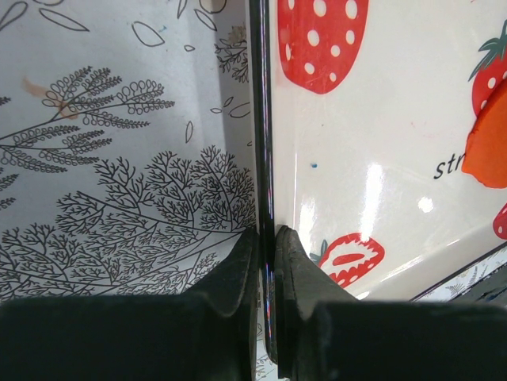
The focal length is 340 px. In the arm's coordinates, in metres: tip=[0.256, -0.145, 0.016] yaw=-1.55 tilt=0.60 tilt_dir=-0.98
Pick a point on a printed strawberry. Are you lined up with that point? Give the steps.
Printed strawberry: at (320, 24)
Where the gripper would land if it went straight down: (264, 229)
Error right in the picture ≈ 0.021 m
Error up in the picture ≈ 0.083 m
Picture right, in the arm's axes = (cos(yaw), sin(yaw)) = (cos(-1.55), sin(-1.55)) = (0.021, -1.000)
Picture up, in the arm's axes = (-sin(yaw), cos(yaw)) = (1.000, 0.021)
Move = error right × picture right + error up × picture up = 0.021 × (0.021, -1.000) + 0.083 × (1.000, 0.021) = (0.083, -0.019) m
New position = tip + move = (0.256, -0.145) + (0.083, -0.019) = (0.339, -0.164) m
Distance to move = √(0.083² + (-0.019)²) = 0.085 m
Lined up (within 0.02 m)? 0.085 ≥ 0.02, so no
